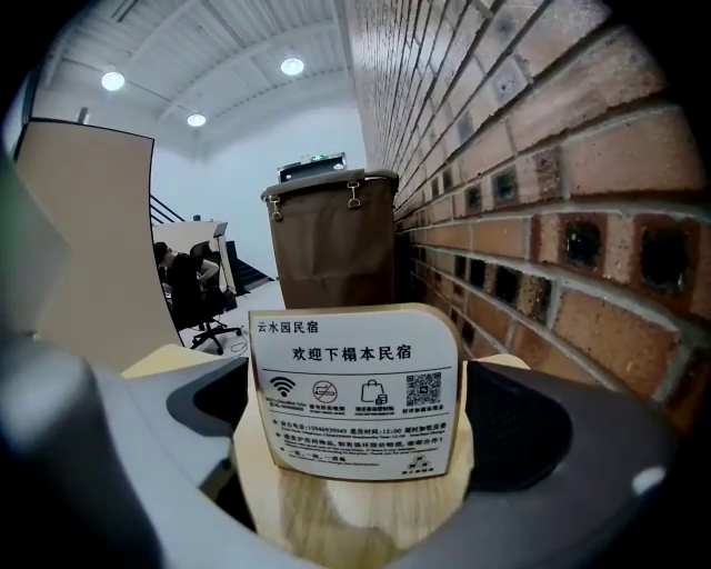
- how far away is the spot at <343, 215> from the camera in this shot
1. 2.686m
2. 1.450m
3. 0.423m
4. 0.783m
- 3
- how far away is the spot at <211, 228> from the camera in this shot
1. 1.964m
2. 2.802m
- 2
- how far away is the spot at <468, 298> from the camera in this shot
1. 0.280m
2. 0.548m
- 1
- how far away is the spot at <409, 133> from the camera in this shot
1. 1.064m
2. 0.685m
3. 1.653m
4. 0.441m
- 4
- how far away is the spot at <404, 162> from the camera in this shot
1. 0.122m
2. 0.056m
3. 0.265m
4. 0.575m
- 4
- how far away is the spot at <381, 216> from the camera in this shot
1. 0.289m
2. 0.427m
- 2
